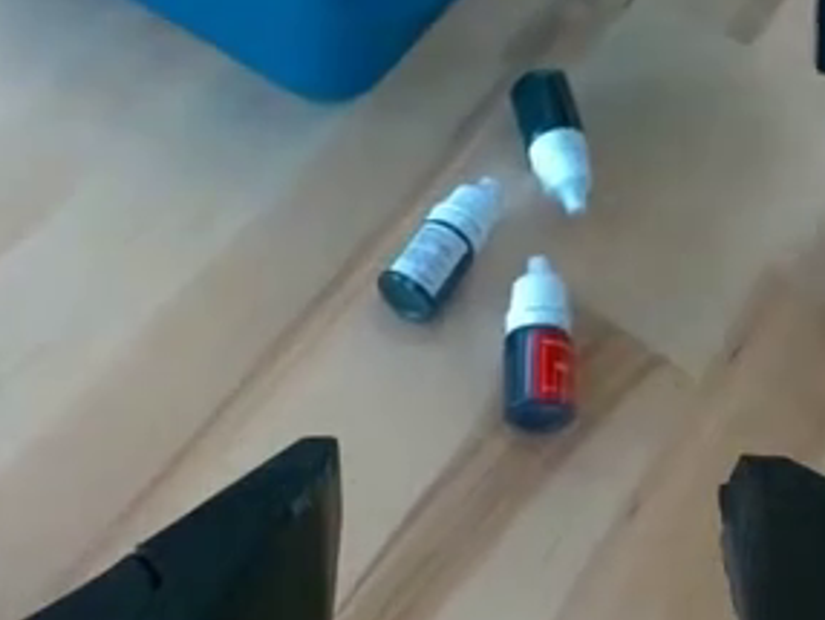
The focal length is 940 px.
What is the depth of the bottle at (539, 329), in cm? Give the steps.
Real size ~ 5.0 cm
Edge pixels: (539, 258), (539, 431)
Size in pixels = 431 - 258 = 173 px
Depth = focal length * real size / size in pixels = 940 * 5.0 / 173 = 27.2 cm
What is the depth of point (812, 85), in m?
0.34
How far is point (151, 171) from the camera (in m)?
0.28
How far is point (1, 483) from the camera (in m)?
0.23
